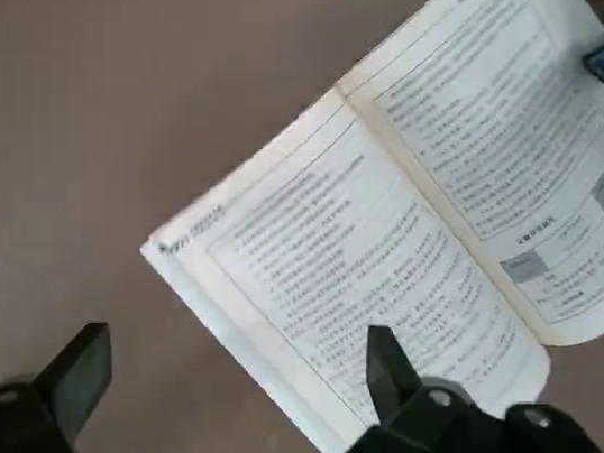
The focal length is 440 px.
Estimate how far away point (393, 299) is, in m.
0.261
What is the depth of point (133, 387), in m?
0.293
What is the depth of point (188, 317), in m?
0.291
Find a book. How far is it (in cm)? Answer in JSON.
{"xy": [436, 203], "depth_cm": 28.1}
